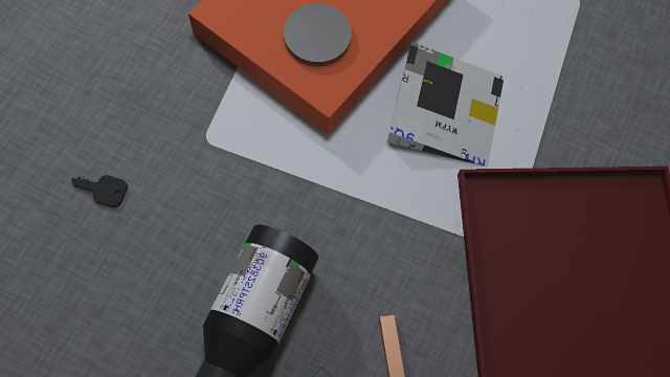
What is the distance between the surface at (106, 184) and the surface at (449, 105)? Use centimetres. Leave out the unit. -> 28.0
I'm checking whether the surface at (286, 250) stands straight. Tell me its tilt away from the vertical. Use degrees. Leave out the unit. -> 76
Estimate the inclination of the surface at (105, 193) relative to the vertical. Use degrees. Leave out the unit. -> 90
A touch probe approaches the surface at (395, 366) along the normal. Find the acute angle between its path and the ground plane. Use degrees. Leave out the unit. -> 90
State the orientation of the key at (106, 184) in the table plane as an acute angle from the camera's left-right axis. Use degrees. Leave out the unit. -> 17
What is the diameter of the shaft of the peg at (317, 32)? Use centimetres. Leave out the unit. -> 5.4
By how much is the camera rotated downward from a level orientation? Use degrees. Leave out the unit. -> 69
